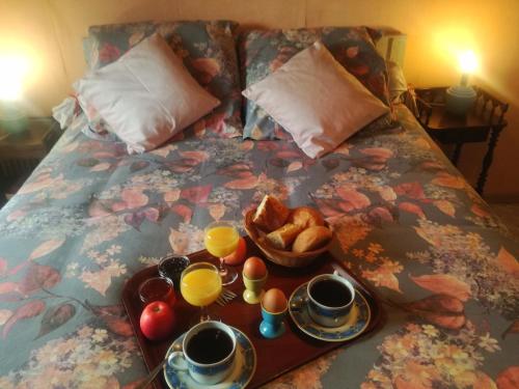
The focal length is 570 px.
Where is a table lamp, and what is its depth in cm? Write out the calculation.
Pixel: (462, 90)
Edge pixels: (456, 114), (470, 51)
Apparent size = sqrt((470 - 456)**2 + (114 - 51)**2) = 65 px
Physical size ~ 24.0 cm
Depth = focal length * physical size / apparent size = 570 * 24.0 / 65 = 210.5 cm
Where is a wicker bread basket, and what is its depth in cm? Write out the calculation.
Pixel: (280, 253)
Edge pixels: (245, 229), (311, 261)
Apparent size = sqrt((311 - 245)**2 + (261 - 229)**2) = 73 px
Physical size ~ 16.8 cm
Depth = focal length * physical size / apparent size = 570 * 16.8 / 73 = 131.2 cm
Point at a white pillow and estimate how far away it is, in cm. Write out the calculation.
Pixel: (316, 101)
Edge pixels: (260, 81), (374, 119)
Apparent size = sqrt((374 - 260)**2 + (119 - 81)**2) = 120 px
Physical size ~ 38.9 cm
Depth = focal length * physical size / apparent size = 570 * 38.9 / 120 = 184.8 cm
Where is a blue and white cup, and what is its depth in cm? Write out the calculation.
Pixel: (205, 368)
Edge pixels: (178, 369), (235, 336)
Apparent size = sqrt((235 - 178)**2 + (369 - 336)**2) = 66 px
Physical size ~ 12.4 cm
Depth = focal length * physical size / apparent size = 570 * 12.4 / 66 = 107.1 cm
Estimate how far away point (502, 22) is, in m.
2.137
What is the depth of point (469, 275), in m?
1.306
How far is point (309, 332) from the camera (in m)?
1.172
